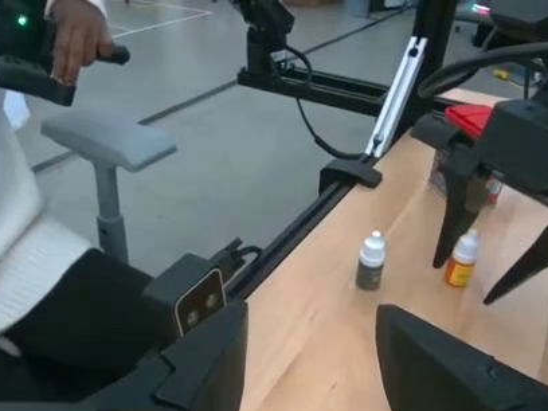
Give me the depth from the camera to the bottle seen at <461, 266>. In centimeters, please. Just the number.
32.5
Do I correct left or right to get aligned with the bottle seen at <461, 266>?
right
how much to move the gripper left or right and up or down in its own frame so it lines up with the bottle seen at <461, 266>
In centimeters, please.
12.5 right / 7.4 down
